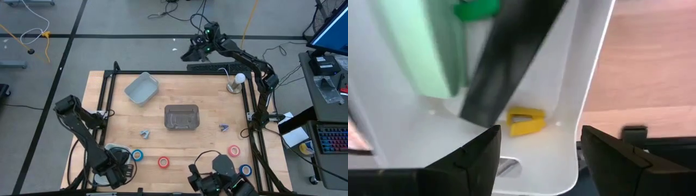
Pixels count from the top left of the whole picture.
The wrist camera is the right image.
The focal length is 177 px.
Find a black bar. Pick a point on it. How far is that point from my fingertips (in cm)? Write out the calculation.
Where the fingertips would meet: at (539, 130), depth ~ 11.0 cm
Black bar: at (505, 60), depth ~ 12.1 cm
Forward = object depth - fingertip depth = 12.1 - 11.0 = 1.1 cm
Right of the fingertips ~ -2.2 cm
Down from the fingertips ~ -4.6 cm
Distance = sqrt(forward**2 + right**2 + down**2) = sqrt(1.1**2 + (-2.2)**2 + (-4.6)**2) = 5.2 cm
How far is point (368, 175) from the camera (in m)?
0.04
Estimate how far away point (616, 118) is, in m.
0.20
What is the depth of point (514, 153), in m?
0.16
